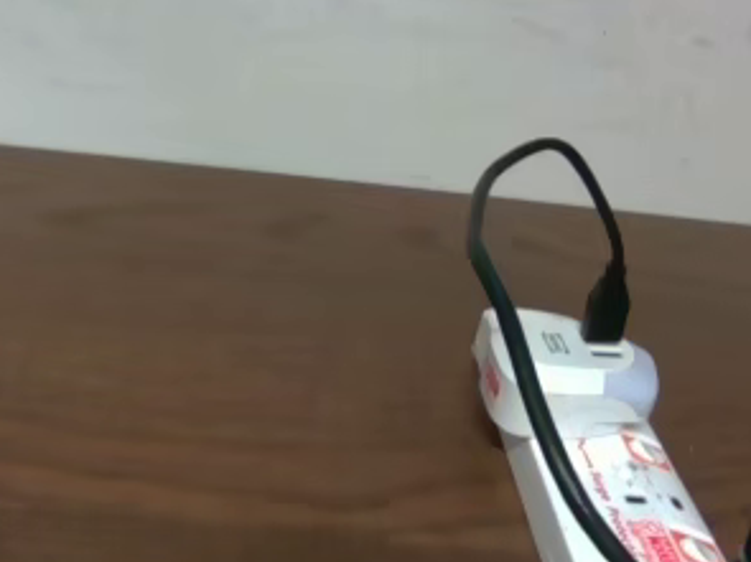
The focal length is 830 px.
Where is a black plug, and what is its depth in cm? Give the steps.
Pixel: (609, 296)
Endpoints: (604, 273), (604, 342)
Size in the image = 342 - 273 = 69 px
Real size ≈ 3.0 cm
Depth = focal length * real size / size in the image = 830 * 3.0 / 69 = 36.1 cm
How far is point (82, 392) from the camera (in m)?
0.377
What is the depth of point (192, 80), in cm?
56.9
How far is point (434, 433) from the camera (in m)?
0.371
